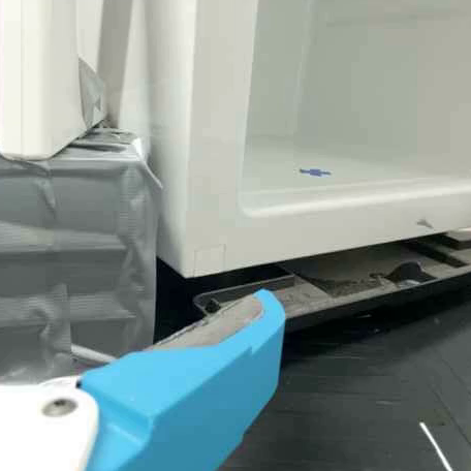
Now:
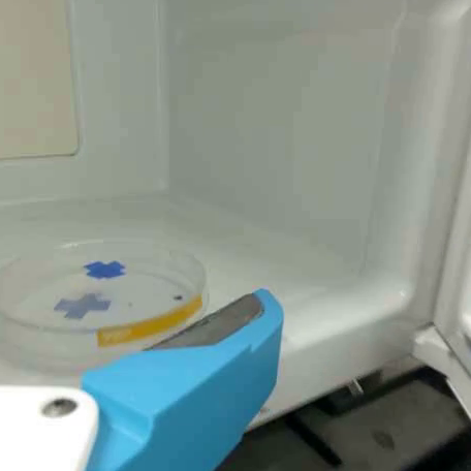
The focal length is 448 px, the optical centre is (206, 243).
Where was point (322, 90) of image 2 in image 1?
[454, 48]
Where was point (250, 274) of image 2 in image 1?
[391, 171]
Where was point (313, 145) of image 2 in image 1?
[442, 85]
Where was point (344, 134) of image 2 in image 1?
[469, 77]
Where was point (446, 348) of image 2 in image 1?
out of view
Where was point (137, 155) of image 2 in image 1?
[273, 101]
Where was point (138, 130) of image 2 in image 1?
[277, 82]
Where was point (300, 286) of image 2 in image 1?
[429, 177]
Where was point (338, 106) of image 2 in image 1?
[466, 59]
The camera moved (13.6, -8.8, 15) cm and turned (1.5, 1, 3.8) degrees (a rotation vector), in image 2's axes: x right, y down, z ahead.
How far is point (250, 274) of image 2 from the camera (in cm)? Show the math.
In image 1: (391, 171)
Lens distortion: small
Corrected for the turn = (391, 171) rotated by (-1.5, -1, -3.8) degrees = (376, 172)
Parallax in x = 376 - 250 = 126 px
Pixels from centre = 376 - 206 = 170 px
Depth = (focal length * move right - pixels from centre * move ahead) / parallax = (448 * 13.6 - 170 * 15) / 126 = (6092.8 - 2550) / 126 = 3542.8 / 126 = 28.1 cm
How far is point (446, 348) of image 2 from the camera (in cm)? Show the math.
In image 1: out of view, so can't triangulate
Estimated depth ~ 23.1 cm
